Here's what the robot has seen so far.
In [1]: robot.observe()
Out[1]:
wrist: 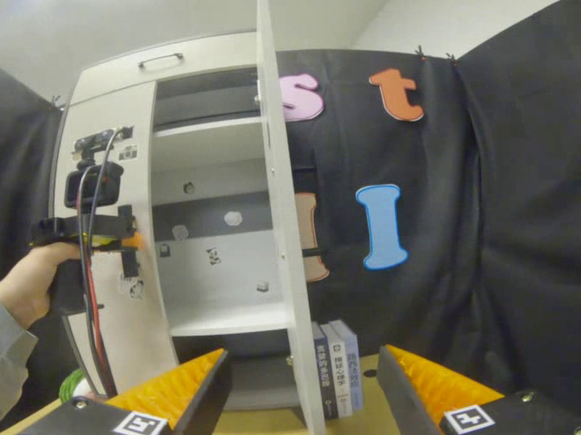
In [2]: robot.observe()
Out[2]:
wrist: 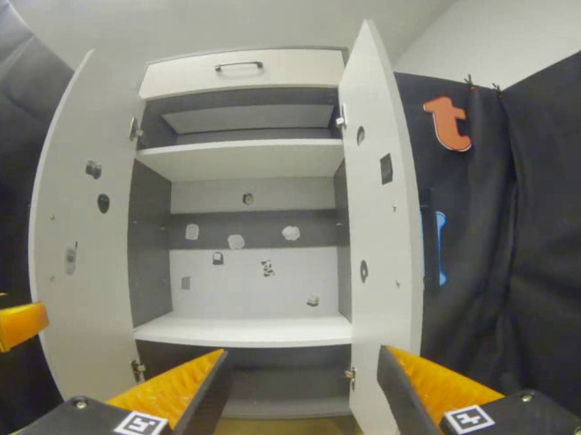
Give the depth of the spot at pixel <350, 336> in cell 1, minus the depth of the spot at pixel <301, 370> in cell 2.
-207 millimetres.
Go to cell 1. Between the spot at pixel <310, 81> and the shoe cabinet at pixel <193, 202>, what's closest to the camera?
The shoe cabinet at pixel <193, 202>.
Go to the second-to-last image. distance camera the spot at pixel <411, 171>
930 millimetres.
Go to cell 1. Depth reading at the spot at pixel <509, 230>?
766 millimetres.
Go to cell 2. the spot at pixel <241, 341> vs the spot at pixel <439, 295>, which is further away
The spot at pixel <439, 295>.
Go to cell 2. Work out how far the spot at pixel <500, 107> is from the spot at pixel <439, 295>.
1003 millimetres.
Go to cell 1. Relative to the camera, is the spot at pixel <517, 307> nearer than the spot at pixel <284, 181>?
No.
